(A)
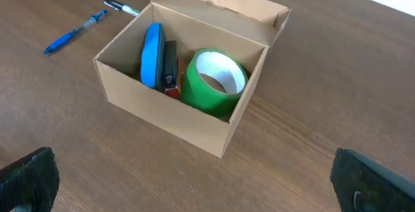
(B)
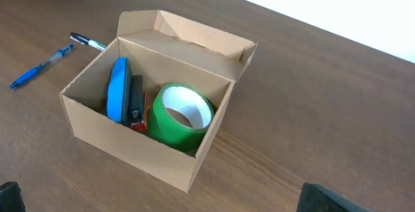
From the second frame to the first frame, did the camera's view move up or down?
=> down
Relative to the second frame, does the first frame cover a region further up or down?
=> down
